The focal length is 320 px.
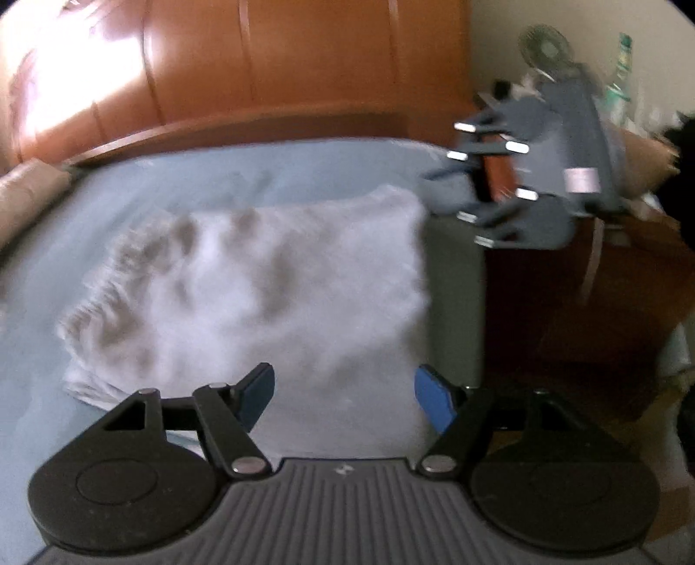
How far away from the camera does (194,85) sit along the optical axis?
46.3cm

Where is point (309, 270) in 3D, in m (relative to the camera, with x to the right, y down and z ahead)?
(-0.027, -0.016, 0.246)

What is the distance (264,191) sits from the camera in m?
0.402

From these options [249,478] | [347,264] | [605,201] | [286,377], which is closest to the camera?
[249,478]

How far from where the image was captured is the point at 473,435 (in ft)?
0.217

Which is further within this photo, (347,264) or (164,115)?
(164,115)

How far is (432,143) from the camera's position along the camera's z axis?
44.7 centimetres

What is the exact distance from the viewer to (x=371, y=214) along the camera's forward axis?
0.283 meters

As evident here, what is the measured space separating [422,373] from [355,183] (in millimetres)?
310

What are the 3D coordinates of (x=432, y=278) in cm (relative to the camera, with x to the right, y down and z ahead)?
(7.5, -1.2, 27.0)

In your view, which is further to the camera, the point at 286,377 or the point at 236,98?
the point at 236,98

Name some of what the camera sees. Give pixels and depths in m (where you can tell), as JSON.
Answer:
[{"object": "wooden headboard", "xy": [270, 68], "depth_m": 0.417}, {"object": "bed", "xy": [51, 270]}, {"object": "folded pale fuzzy garment", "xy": [260, 287], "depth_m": 0.232}]

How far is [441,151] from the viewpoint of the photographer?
43.0 cm

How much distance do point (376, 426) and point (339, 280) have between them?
0.363 feet

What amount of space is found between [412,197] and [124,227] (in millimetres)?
424

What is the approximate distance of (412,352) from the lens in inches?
8.02

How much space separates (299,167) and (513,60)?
447 mm

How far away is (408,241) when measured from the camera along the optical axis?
0.854 ft
